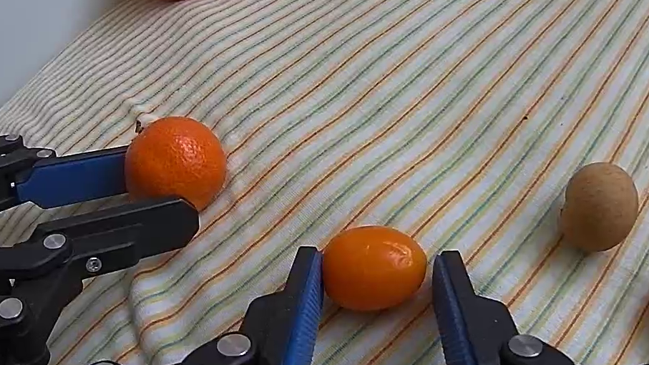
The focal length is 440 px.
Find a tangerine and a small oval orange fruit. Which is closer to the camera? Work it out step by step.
Tangerine: pixel (177, 162), depth: about 13.4 cm
Small oval orange fruit: pixel (376, 268), depth: about 11.3 cm
Depths: 11.3 < 13.4
Closer to the camera: small oval orange fruit
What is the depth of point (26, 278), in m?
0.084
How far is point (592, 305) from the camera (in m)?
0.114
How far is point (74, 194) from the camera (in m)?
0.139
